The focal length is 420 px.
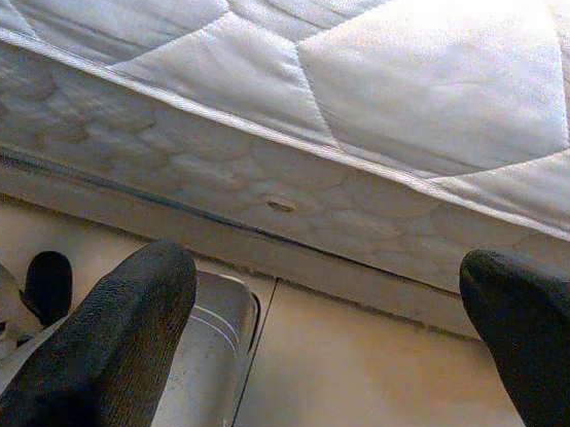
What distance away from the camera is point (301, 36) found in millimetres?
204

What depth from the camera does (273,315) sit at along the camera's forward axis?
66.7 cm

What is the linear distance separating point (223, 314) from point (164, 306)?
14.1cm

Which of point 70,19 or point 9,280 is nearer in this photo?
point 70,19

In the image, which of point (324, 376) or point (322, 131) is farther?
point (324, 376)

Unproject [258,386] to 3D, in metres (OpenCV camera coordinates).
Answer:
(-0.041, 0.272, 0.645)

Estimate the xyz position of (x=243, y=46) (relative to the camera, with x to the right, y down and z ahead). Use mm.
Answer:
(-21, -85, 212)

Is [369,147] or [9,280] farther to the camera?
[9,280]

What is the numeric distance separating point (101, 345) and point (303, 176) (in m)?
0.24

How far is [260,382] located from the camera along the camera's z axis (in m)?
0.65

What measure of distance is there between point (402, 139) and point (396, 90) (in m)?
0.03

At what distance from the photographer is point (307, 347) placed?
25.92 inches

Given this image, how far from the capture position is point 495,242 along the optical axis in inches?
11.78

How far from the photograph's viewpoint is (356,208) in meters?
0.32

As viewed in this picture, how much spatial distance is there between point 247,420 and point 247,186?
446mm

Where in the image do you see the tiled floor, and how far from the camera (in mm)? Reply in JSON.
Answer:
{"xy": [381, 391], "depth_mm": 650}

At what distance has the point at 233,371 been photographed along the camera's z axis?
0.625 feet

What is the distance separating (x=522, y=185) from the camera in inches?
9.29
